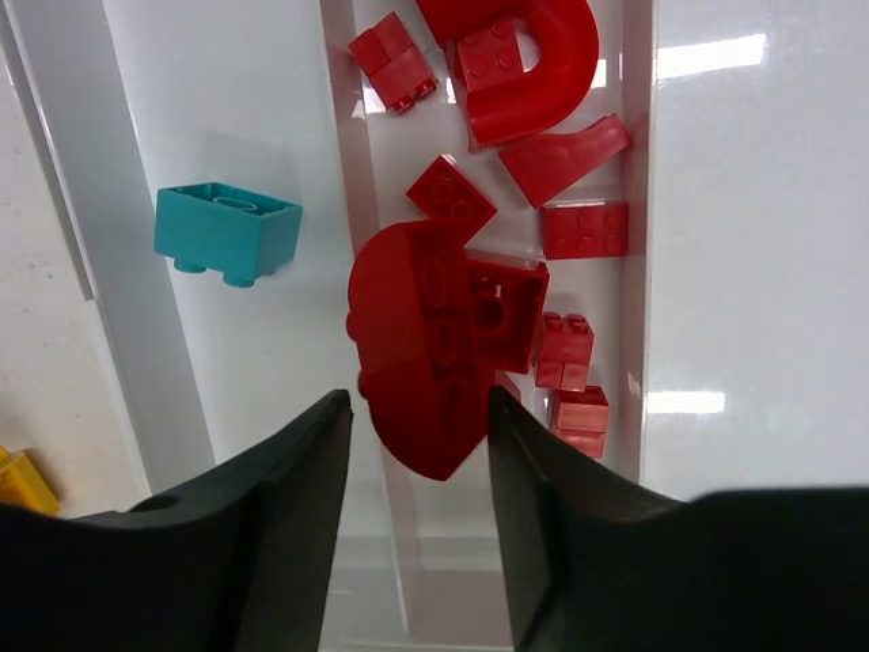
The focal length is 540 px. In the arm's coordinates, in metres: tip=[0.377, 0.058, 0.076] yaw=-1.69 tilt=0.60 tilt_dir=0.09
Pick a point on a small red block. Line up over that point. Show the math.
Small red block: at (547, 162)
Spot straight below the gripper: (418, 399)
Error right in the picture: about 0.034 m
Error up in the picture: about 0.062 m
Picture right, in the arm's axes = (cos(yaw), sin(yaw)) = (cos(-1.69), sin(-1.69)) = (-0.119, -0.993)
Picture up, in the arm's axes = (-sin(yaw), cos(yaw)) = (0.993, -0.119)
Move = error right * picture right + error up * picture up = 0.034 * (-0.119, -0.993) + 0.062 * (0.993, -0.119) = (0.058, -0.041) m
Goal = tip + move = (0.377, 0.058) + (0.058, -0.041) = (0.435, 0.017) m
Distance to move = sqrt(0.058^2 + (-0.041)^2) = 0.071 m
Already lined up (within 0.02 m)? 0.071 >= 0.02, so no
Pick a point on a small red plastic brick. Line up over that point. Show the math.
Small red plastic brick: at (444, 193)
Spot straight below the gripper: (418, 399)
Error right in the picture: about 0.004 m
Error up in the picture: about 0.054 m
Picture right, in the arm's axes = (cos(yaw), sin(yaw)) = (cos(-1.69), sin(-1.69)) = (-0.119, -0.993)
Picture up, in the arm's axes = (-sin(yaw), cos(yaw)) = (0.993, -0.119)
Move = error right * picture right + error up * picture up = 0.004 * (-0.119, -0.993) + 0.054 * (0.993, -0.119) = (0.053, -0.010) m
Goal = tip + move = (0.377, 0.058) + (0.053, -0.010) = (0.430, 0.048) m
Distance to move = sqrt(0.053^2 + (-0.010)^2) = 0.054 m
Already lined up (within 0.02 m)? 0.054 >= 0.02, so no
